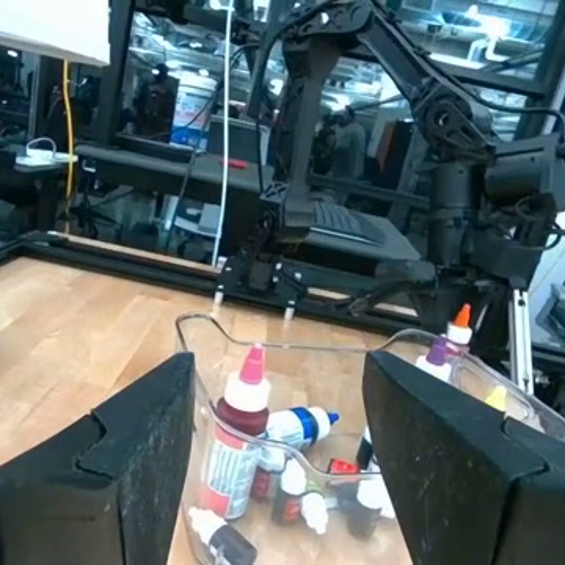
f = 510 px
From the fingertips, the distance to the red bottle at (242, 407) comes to 0.203 metres.
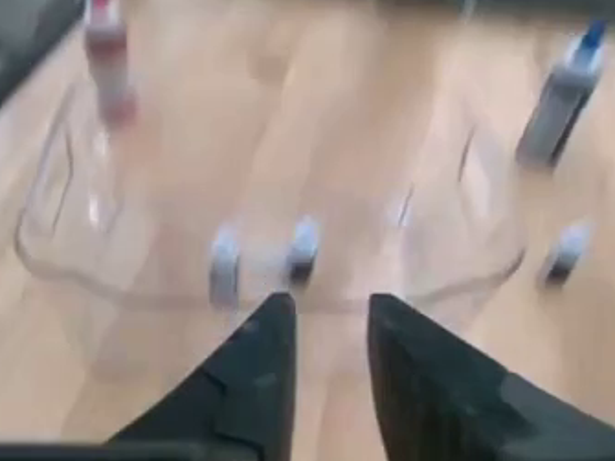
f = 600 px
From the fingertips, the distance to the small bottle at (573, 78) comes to 0.414 metres.
